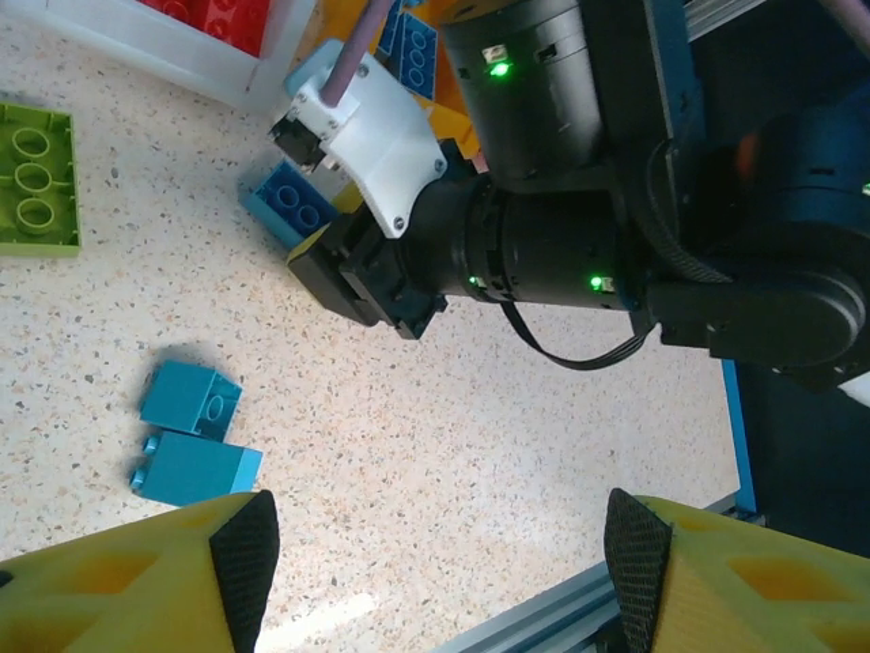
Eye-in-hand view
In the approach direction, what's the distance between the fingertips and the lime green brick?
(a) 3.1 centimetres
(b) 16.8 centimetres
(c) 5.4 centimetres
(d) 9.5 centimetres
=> b
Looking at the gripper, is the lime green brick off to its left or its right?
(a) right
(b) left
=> b
